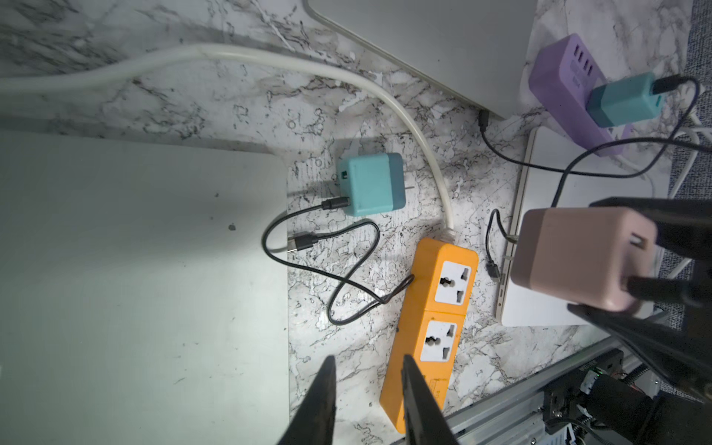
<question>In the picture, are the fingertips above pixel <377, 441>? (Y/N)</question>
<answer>Y.</answer>
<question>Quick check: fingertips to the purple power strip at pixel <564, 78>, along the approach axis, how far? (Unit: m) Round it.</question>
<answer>0.22 metres.</answer>
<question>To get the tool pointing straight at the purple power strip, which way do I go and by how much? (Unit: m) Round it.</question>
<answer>Right by 0.20 metres; up by 0.10 metres.</answer>
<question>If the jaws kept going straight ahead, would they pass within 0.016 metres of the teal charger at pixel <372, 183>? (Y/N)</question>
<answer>N.</answer>
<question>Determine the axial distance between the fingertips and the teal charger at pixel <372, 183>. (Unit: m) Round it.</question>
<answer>0.11 metres.</answer>
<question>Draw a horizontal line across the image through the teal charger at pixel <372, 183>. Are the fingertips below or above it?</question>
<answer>Below.</answer>
